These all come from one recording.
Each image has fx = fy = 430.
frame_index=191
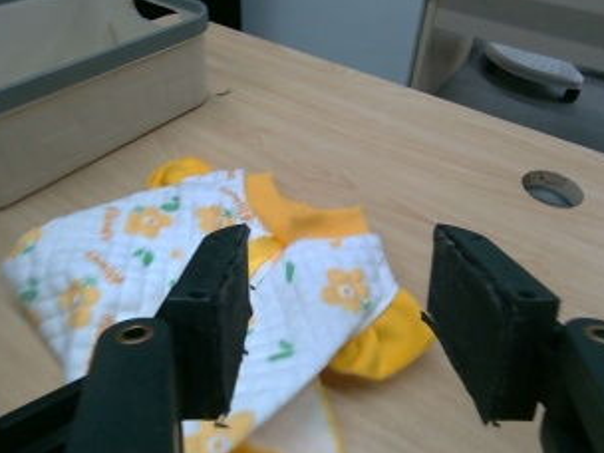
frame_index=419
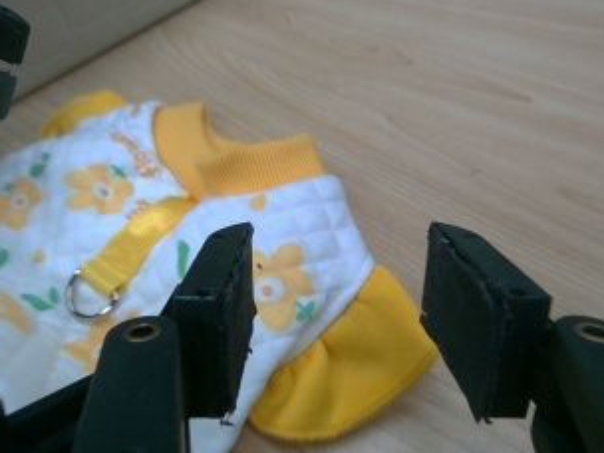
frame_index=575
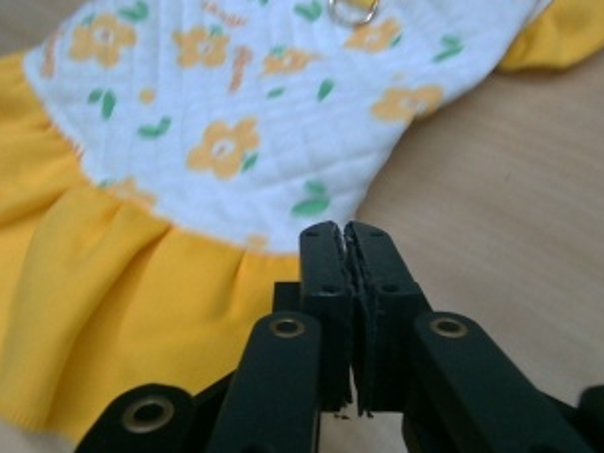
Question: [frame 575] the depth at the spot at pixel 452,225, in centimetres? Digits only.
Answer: 15.9

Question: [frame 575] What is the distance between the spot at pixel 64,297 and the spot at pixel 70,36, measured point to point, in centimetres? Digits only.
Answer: 13.6

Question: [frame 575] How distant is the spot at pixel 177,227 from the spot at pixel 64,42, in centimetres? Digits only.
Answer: 12.5

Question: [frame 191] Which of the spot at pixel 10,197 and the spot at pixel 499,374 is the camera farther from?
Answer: spot at pixel 10,197

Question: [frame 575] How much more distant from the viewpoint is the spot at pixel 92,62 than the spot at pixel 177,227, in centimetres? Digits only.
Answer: 5.4

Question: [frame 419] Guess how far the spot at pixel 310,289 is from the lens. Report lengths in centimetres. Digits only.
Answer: 14.3

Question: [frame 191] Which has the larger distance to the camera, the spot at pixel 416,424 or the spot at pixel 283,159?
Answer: spot at pixel 283,159

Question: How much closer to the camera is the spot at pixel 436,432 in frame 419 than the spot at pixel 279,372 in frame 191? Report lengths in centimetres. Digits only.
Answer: 7.2

